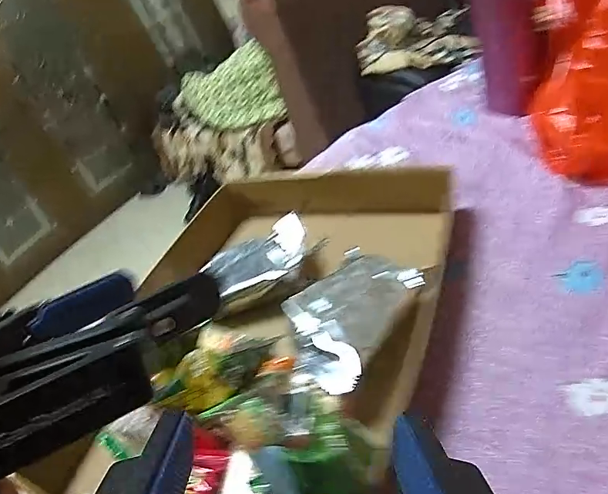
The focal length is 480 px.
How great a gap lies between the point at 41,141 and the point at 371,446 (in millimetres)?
3122

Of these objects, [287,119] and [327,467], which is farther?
[287,119]

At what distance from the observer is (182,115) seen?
7.521 feet

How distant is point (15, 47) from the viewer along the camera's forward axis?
239.0cm

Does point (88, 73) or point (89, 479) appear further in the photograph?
point (88, 73)

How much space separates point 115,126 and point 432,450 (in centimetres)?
326.4

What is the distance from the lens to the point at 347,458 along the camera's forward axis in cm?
16.1

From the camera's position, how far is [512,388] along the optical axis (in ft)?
0.70

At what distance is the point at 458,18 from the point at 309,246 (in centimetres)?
149.7

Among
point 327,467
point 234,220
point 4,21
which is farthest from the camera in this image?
point 4,21

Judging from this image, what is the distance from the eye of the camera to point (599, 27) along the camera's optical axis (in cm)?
25.9

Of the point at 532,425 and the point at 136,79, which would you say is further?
the point at 136,79

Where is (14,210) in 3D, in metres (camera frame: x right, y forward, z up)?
(-1.868, 2.655, 0.282)

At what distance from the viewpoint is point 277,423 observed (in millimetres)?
193

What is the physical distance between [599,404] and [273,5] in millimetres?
1310

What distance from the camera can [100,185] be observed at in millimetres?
2984

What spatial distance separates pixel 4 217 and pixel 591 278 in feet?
10.45

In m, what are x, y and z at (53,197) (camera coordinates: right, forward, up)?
(-1.641, 2.804, 0.358)

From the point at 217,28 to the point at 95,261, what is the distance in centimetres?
188.8

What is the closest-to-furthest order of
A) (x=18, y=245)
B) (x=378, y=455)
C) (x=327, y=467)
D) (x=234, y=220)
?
(x=327, y=467), (x=378, y=455), (x=234, y=220), (x=18, y=245)

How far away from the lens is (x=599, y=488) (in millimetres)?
154

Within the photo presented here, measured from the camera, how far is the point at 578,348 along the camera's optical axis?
0.21 metres

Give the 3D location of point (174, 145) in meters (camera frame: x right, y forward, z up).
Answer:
(-0.692, 2.453, 0.558)
